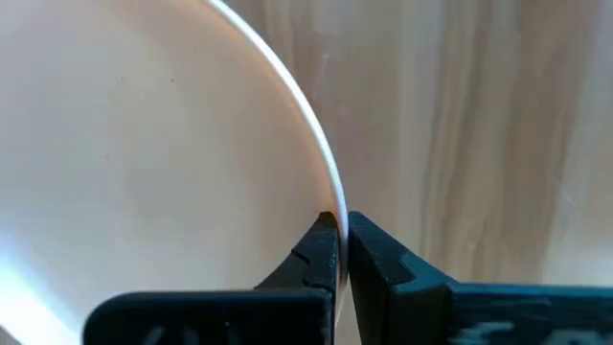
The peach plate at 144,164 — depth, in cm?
About 14.7 centimetres.

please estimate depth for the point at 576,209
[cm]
It's roughly 15.5 centimetres from the lens.

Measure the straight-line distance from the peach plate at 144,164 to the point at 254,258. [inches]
It's about 2.7 inches.

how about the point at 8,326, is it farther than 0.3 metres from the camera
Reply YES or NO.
NO.

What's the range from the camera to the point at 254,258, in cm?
Estimated at 14.0 centimetres.

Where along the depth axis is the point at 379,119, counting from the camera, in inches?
About 5.6 inches.

